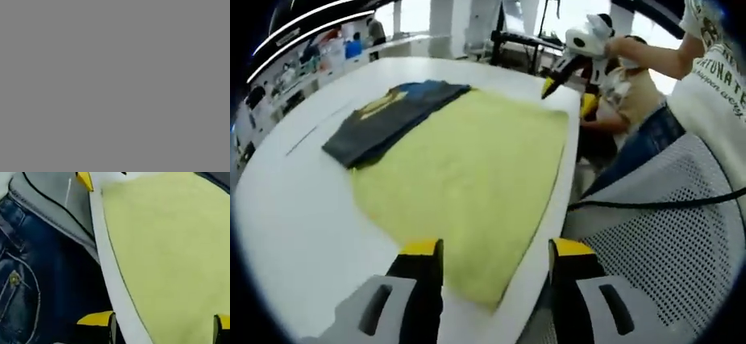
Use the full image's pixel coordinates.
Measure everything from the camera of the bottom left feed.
Operator: Could you estimate how far the yellow sheet @ (196, 254) is from the camera?
A. 631 mm
B. 1221 mm
C. 169 mm
D. 326 mm
Robot: C
Operator: Please report the distance between the lens and the surface at (228, 211).
A. 92 mm
B. 66 mm
C. 183 mm
D. 130 mm
Robot: C
Operator: How much more depth does the surface at (118, 211) have than the surface at (155, 221)?
A. 16 mm
B. 28 mm
C. 48 mm
D. 9 mm
Robot: C
Operator: How far off is the surface at (71, 218) from whoever took this picture?
A. 128 mm
B. 248 mm
C. 66 mm
Robot: B
Operator: How far off is the yellow sheet @ (196, 254) from the surface at (71, 218)?
A. 207 mm
B. 302 mm
Robot: A
Operator: Does the surface at (117, 257) or the surface at (87, 204) sit farther from the camera?
A. the surface at (87, 204)
B. the surface at (117, 257)
Robot: A
Operator: Please determine how far apart the surface at (118, 211) and the surface at (117, 257) are.
A. 100 mm
B. 55 mm
Robot: A
